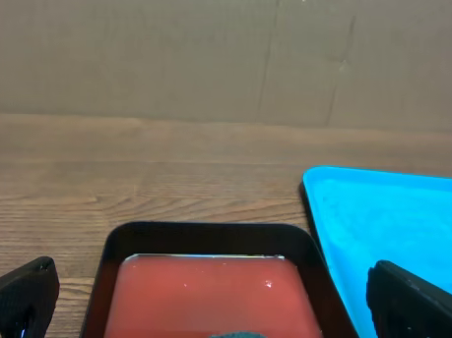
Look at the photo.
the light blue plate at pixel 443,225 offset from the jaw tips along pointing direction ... 25 centimetres.
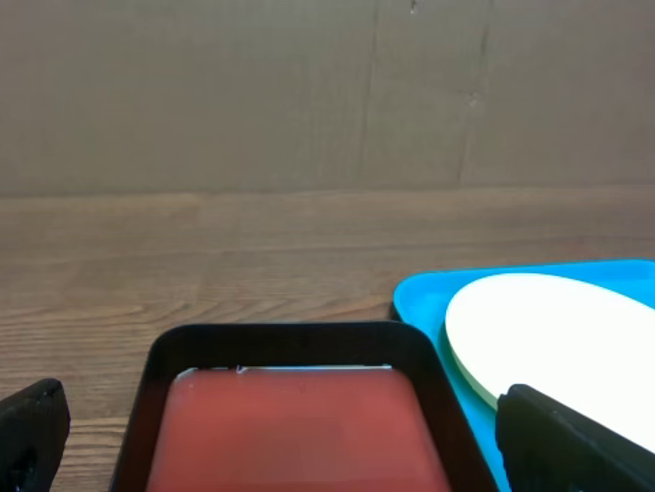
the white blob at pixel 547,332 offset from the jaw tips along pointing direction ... 22 centimetres.
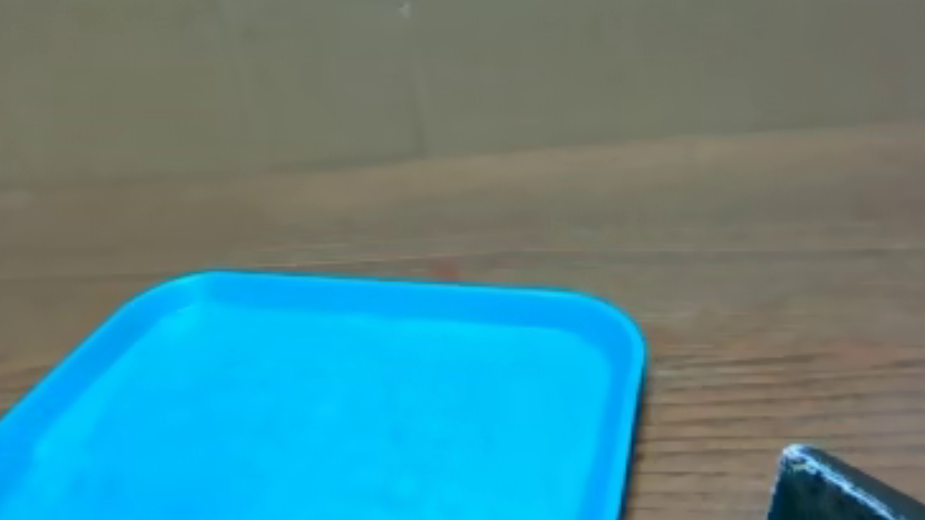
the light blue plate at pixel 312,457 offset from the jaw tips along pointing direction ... 21 centimetres.
